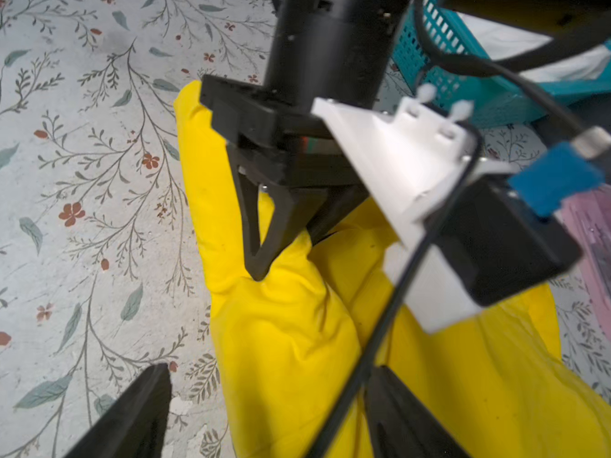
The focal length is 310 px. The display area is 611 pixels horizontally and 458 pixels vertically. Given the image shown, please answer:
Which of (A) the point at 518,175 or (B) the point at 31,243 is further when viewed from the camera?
(B) the point at 31,243

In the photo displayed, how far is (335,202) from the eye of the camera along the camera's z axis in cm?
16.3

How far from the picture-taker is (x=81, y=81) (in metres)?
0.27

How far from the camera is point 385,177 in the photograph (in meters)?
0.11

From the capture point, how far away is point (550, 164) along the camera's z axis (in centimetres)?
9.2

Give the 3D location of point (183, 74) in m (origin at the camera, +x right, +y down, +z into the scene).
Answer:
(-0.134, -0.157, 0.312)

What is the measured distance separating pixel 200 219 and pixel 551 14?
0.18 m

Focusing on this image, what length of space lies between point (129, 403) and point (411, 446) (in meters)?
0.07

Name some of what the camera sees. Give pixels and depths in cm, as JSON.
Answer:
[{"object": "yellow cloth", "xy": [296, 341], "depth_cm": 15.4}]

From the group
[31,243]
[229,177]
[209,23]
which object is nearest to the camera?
[229,177]

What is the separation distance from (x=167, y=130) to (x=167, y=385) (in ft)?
0.81

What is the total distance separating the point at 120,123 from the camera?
0.27m

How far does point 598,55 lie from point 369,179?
369 mm

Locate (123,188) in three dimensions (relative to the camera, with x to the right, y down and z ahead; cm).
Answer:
(-15.7, -3.3, 24.6)

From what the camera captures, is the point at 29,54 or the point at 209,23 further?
the point at 209,23

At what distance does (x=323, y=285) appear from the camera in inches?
6.51

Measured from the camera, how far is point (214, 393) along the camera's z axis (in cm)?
21.9

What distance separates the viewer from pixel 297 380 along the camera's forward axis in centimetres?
15.0
